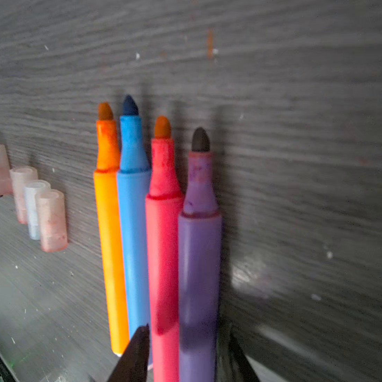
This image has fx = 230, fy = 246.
In the wrist view, the vertical jog that puts the tool tip in line with the blue marker pen at (132, 229) is 3.6 cm up.
To be in line with the purple marker pen at (200, 269), the fingertips should slide 0.6 cm to the right.
The gap between the jaw tips and the orange marker pen at (111, 246) is about 4.8 cm.
Measured left/right from the fingertips, the pink-red marker pen at (163, 263) sits 0.8 cm to the left.
Relative to the gripper, the blue marker pen at (132, 229) is on the left.
